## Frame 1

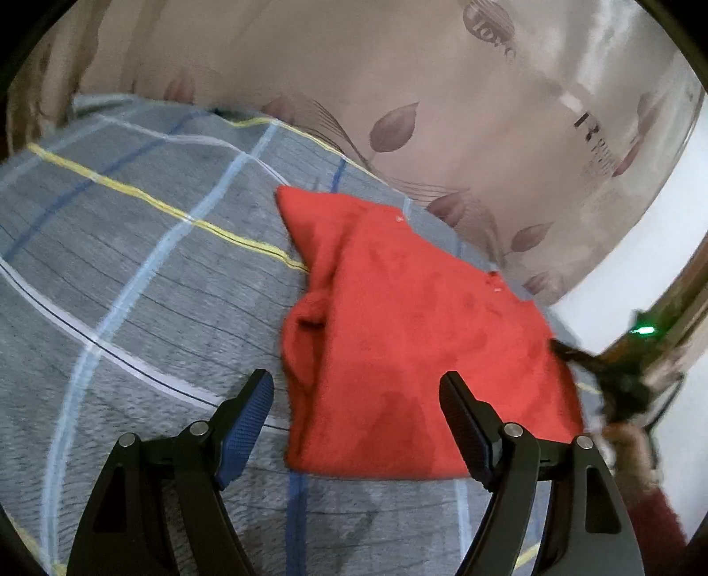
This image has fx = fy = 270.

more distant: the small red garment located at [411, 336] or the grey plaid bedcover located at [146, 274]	small red garment
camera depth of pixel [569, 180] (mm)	298
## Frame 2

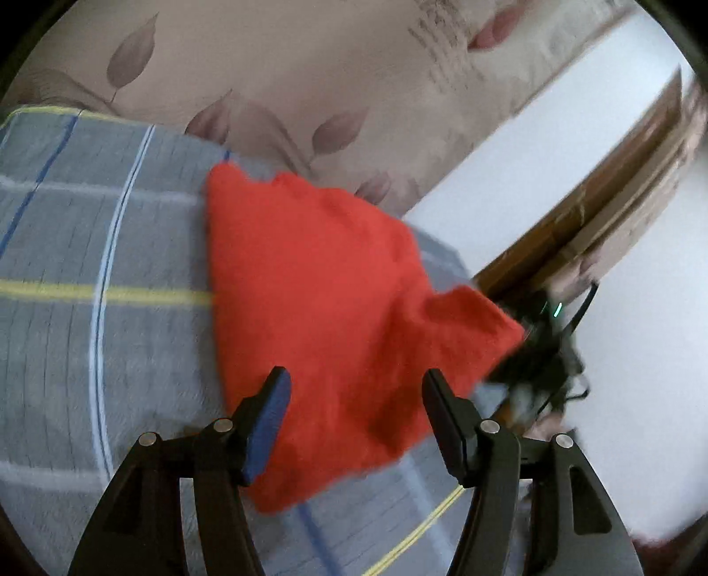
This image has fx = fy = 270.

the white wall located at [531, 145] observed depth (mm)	427
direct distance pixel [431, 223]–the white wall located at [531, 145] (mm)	300
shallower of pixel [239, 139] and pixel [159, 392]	pixel [159, 392]
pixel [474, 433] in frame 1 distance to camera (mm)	74
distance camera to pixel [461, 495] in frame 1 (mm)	133
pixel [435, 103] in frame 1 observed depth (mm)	283
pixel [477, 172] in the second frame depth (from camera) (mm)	459
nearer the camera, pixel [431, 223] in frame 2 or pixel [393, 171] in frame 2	pixel [393, 171] in frame 2
